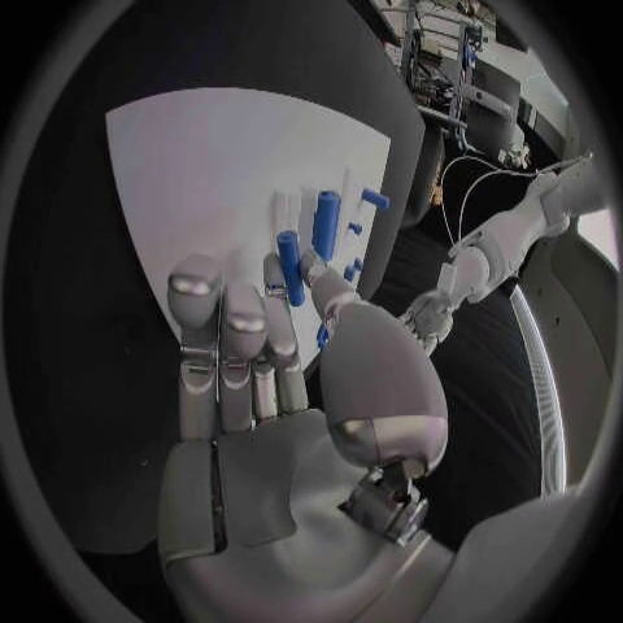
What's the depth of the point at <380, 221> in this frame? Approximately 16 in
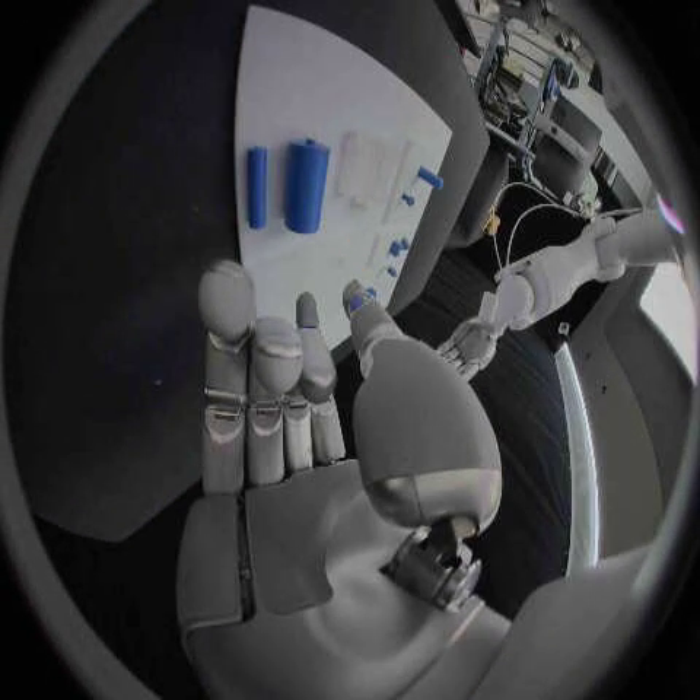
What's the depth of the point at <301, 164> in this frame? Approximately 5 in
